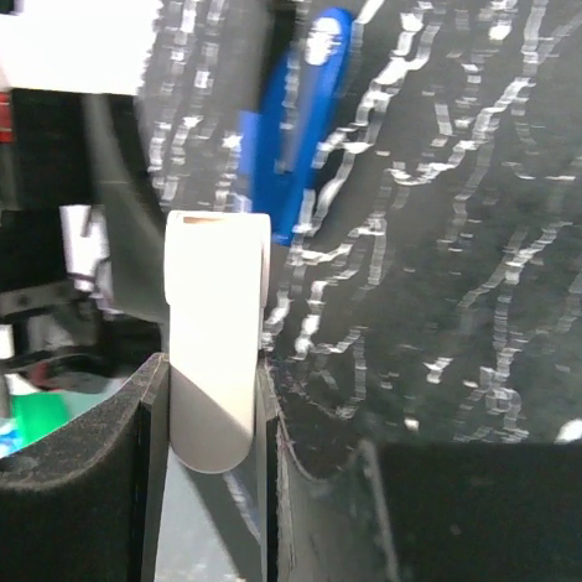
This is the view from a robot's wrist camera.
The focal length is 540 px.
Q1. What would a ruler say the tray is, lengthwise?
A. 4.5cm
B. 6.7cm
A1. B

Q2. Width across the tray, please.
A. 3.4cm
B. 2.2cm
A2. B

